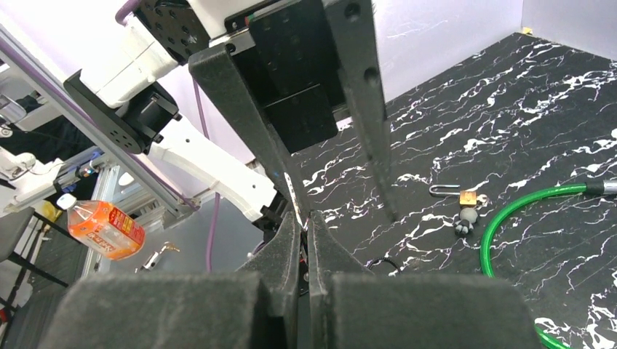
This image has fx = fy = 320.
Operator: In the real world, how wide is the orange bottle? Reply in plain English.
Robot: Around 10.4 cm across.
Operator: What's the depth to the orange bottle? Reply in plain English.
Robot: The depth is 68.8 cm.
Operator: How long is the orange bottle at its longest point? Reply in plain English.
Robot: Around 20.3 cm long.
